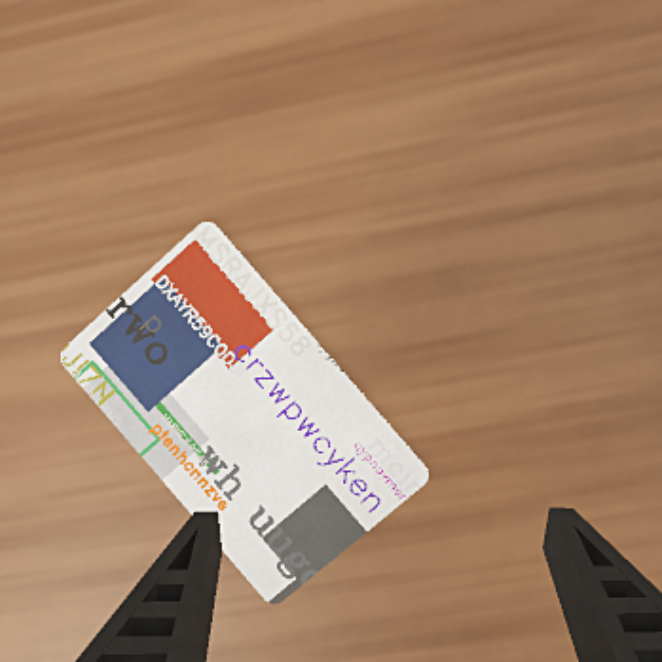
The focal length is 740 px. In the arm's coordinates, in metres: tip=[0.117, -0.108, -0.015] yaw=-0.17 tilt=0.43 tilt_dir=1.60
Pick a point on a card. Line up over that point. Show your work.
Card: pixel (243, 412)
Going straight down, the gripper lands at: (385, 469)
Error right in the image ≈ -0.036 m
Error up in the image ≈ 0.014 m
Image right, in the arm's axes = (cos(yaw), sin(yaw)) = (cos(-0.17), sin(-0.17)) = (0.986, -0.169)
Image up, in the arm's axes = (-sin(yaw), cos(yaw)) = (0.169, 0.986)
Move = error right × image right + error up × image up = -0.036 × (0.986, -0.169) + 0.014 × (0.169, 0.986) = (-0.033, 0.020) m
Target = tip + move = (0.117, -0.108) + (-0.033, 0.020) = (0.084, -0.088) m
Length of the move = √((-0.033)² + 0.020²) = 0.039 m
Lined up already (within 0.02 m)? 0.039 ≥ 0.02, so no
